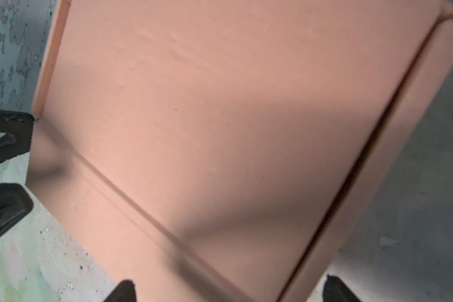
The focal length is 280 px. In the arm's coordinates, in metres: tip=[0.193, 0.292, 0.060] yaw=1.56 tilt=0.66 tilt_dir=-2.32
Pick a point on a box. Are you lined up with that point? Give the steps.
Box: pixel (242, 74)
Going straight down, the gripper lands at: (229, 286)
Error right in the picture ≈ 0.005 m
Error up in the picture ≈ 0.070 m
Picture right, in the arm's axes = (cos(yaw), sin(yaw)) = (cos(1.56), sin(1.56)) = (0.011, 1.000)
Picture up, in the arm's axes = (-sin(yaw), cos(yaw)) = (-1.000, 0.011)
Move = error right * picture right + error up * picture up = 0.005 * (0.011, 1.000) + 0.070 * (-1.000, 0.011) = (-0.070, 0.006) m
Target = tip + move = (0.193, 0.292) + (-0.070, 0.006) = (0.123, 0.298) m
Length of the move = sqrt((-0.070)^2 + 0.006^2) = 0.070 m
Lined up (within 0.02 m)? 0.070 >= 0.02, so no
